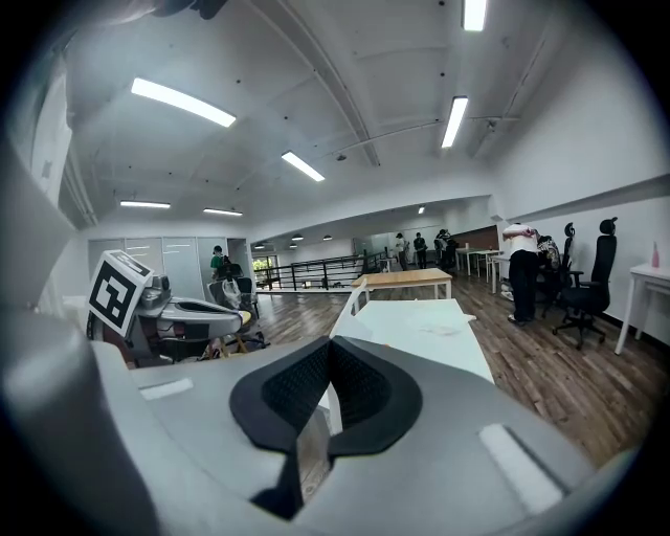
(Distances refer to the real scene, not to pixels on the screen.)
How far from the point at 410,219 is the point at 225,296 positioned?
5196mm

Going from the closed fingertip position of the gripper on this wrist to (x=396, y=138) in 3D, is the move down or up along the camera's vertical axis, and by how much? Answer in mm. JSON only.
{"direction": "up", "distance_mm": 2491}

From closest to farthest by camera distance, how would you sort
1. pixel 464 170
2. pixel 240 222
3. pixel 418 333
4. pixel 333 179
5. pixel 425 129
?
pixel 418 333 → pixel 425 129 → pixel 464 170 → pixel 333 179 → pixel 240 222

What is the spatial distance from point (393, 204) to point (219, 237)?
5.122 meters

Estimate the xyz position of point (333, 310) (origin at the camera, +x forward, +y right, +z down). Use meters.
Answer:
(3.024, -0.030, 0.917)

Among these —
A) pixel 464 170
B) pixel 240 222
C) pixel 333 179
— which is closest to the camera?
pixel 464 170

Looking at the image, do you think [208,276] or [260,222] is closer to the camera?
[208,276]

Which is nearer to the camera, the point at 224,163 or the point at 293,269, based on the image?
the point at 224,163

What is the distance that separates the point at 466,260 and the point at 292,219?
5.639 metres

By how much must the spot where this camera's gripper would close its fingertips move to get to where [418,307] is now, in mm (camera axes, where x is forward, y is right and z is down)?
(730, 490, 200)

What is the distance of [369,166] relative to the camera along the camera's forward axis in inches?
137.27

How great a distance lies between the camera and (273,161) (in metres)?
3.092

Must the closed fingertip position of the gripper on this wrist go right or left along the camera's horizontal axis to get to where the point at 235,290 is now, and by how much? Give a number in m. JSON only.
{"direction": "left", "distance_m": 1.070}

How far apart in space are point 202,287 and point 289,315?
3.040 m

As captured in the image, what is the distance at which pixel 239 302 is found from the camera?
157.5 centimetres

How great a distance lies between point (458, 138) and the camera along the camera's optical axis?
2.151m

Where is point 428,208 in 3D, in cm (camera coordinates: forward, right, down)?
(451.3, 302.7, -177.7)

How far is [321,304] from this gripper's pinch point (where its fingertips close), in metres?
3.522

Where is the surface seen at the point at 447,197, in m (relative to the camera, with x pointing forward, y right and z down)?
(2.861, 2.450, -1.448)

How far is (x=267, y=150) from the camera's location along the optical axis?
8.748 feet

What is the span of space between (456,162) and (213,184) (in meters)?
6.072

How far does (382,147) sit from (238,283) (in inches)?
140.22

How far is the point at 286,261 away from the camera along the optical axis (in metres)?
5.653

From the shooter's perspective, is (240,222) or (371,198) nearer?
(371,198)

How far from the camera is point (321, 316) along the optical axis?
9.099 feet

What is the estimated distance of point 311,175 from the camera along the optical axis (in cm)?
275.4

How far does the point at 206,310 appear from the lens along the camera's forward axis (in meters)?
0.184
